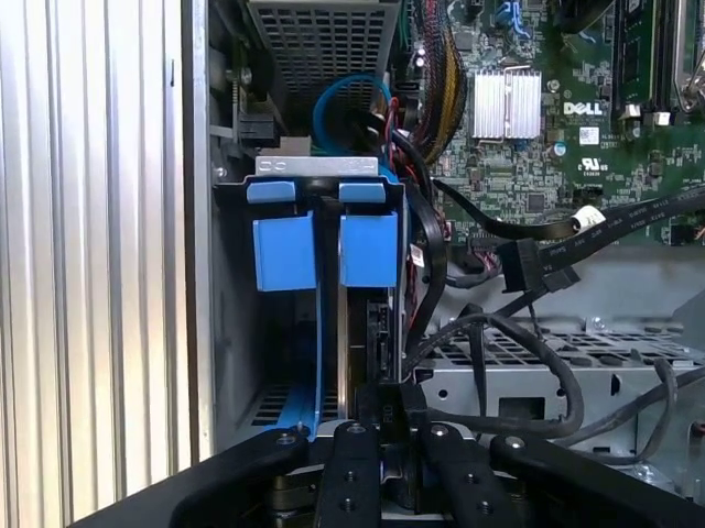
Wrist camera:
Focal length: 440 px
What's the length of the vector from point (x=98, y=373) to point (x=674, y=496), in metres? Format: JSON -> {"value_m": 0.341}
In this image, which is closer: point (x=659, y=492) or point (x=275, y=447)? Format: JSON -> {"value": "point (x=659, y=492)"}
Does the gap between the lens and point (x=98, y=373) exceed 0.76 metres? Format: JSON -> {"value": false}
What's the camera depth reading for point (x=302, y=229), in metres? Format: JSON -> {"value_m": 0.158}
